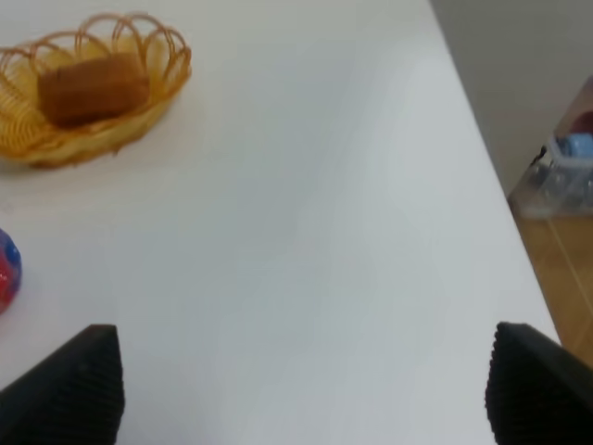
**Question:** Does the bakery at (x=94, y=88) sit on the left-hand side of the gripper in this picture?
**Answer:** yes

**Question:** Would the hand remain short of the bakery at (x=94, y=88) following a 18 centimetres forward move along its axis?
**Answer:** yes

